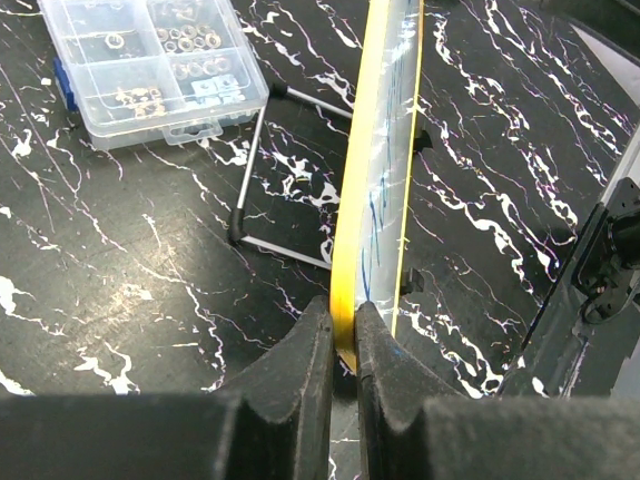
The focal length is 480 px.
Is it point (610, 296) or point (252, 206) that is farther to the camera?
point (610, 296)

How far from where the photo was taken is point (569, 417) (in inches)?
1.45

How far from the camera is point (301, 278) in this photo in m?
0.394

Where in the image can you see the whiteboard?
(383, 178)

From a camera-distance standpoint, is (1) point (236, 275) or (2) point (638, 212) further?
(2) point (638, 212)

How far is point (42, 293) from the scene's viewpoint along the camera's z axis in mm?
322

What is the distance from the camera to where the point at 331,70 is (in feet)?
1.535

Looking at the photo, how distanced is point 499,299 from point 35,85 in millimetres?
435

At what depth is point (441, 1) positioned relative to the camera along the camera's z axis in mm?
562

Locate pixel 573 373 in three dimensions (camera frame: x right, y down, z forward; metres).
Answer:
(0.266, 0.140, 0.482)

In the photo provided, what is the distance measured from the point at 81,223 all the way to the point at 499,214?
0.390m

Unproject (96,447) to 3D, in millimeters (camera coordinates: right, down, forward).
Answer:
(-18, 16, 39)

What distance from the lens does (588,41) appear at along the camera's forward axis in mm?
669

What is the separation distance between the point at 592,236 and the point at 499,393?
0.238m

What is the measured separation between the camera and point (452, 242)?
46.7 centimetres

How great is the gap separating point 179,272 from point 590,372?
430mm

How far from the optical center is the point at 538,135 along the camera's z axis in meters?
0.565

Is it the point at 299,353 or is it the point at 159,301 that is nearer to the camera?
the point at 299,353
